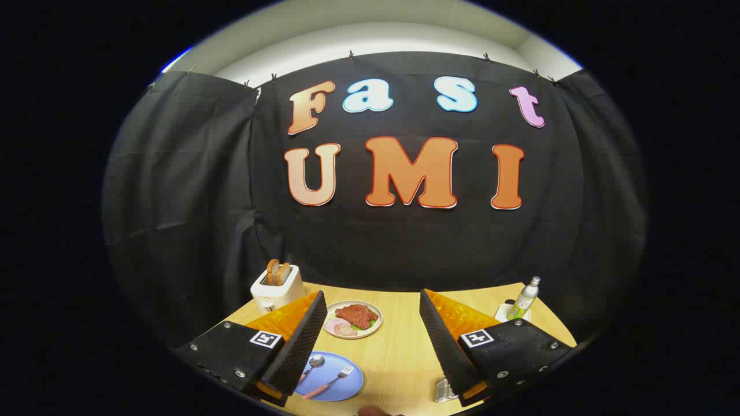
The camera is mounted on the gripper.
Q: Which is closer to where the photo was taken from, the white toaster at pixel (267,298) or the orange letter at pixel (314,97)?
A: the white toaster
